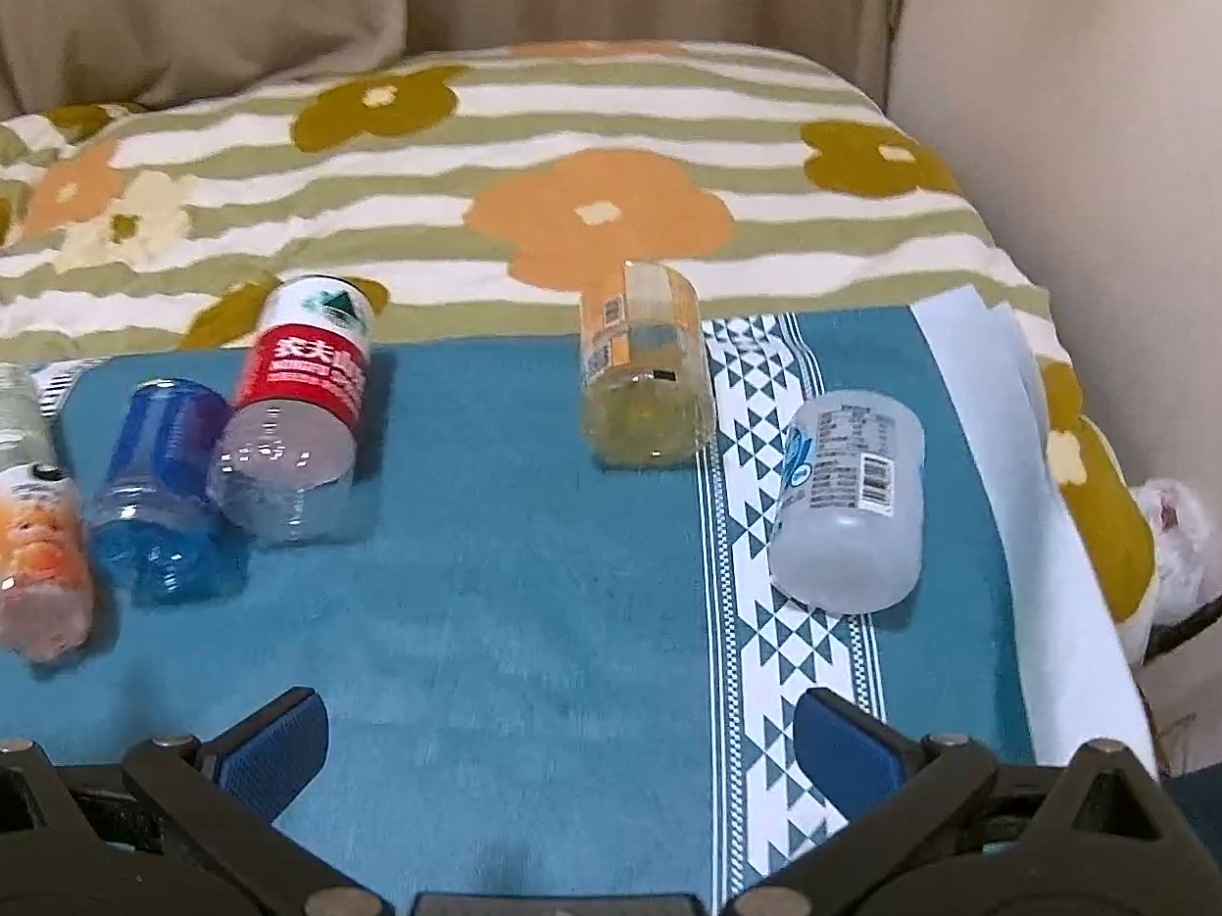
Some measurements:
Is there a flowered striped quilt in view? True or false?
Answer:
true
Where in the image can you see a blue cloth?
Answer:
(504, 587)
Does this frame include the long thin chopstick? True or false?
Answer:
false
